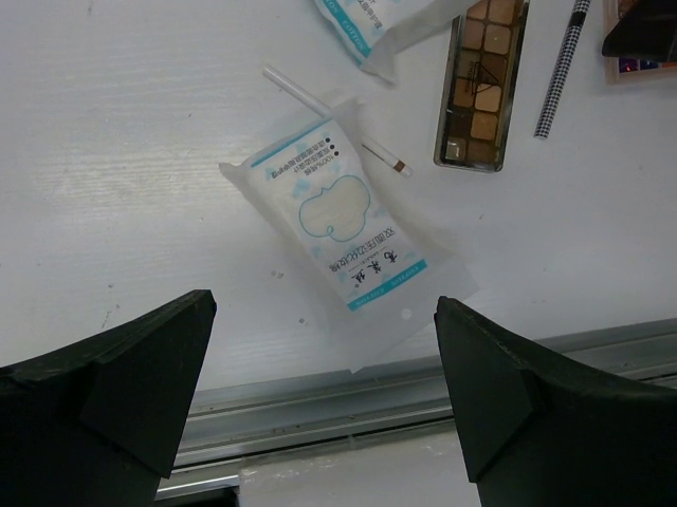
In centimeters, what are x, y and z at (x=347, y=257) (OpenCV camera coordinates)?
(0.6, 0.0, 26.8)

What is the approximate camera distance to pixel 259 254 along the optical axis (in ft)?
0.99

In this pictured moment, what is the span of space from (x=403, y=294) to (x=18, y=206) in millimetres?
266

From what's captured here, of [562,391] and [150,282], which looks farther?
[150,282]

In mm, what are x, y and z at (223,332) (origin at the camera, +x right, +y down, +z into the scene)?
(-85, 55, 307)

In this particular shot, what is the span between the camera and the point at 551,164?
1.073 ft

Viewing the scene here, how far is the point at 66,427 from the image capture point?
0.07 metres

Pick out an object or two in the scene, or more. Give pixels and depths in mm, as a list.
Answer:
- metal rail (349, 396): 341 mm
- white-and-blue sachet (344, 232): 264 mm
- brown palette (485, 85): 305 mm
- thin white stick (297, 92): 288 mm

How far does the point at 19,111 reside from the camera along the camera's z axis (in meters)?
0.27

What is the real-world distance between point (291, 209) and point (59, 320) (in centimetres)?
18.4

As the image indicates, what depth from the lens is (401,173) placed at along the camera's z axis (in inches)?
12.17

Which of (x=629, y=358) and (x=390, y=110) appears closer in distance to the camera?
(x=390, y=110)

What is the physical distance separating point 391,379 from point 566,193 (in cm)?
20.7

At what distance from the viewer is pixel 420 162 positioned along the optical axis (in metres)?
0.31

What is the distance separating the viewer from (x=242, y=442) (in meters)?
0.34

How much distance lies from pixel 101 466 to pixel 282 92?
260 mm

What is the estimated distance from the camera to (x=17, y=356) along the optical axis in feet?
0.94

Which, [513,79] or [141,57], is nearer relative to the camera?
[141,57]
